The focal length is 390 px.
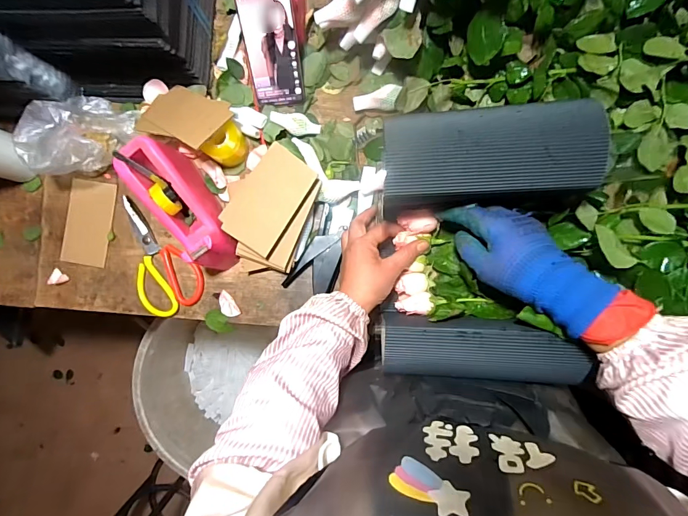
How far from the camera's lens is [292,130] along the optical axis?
57.7cm

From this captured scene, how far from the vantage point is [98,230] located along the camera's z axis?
0.601 m

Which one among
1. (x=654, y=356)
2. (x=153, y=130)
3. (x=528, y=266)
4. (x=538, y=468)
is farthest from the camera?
(x=153, y=130)

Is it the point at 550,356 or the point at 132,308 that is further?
the point at 132,308

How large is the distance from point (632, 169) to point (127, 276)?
759mm

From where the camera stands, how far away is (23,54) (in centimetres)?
50.7

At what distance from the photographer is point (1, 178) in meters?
0.581

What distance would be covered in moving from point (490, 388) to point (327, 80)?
486mm

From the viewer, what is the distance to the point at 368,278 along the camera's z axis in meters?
0.471

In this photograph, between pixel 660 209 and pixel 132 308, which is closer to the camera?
pixel 660 209

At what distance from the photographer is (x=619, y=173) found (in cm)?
55.7

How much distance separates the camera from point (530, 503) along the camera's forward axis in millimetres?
235

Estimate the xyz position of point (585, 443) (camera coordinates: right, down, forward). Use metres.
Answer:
(0.233, 0.181, 0.393)

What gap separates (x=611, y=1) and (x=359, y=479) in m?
0.638

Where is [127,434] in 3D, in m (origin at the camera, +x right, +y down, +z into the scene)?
(-0.854, 0.694, 1.462)

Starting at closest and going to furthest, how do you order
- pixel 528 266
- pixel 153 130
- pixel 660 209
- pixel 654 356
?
pixel 654 356, pixel 528 266, pixel 660 209, pixel 153 130

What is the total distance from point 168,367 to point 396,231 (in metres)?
0.922

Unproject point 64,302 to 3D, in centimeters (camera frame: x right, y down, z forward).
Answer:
(-45.9, 7.3, 60.3)

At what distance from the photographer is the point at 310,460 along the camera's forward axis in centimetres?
36.0

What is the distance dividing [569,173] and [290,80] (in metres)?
0.394

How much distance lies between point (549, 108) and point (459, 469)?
0.341m

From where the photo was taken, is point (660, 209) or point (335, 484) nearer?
point (335, 484)

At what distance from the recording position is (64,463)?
58.11 inches
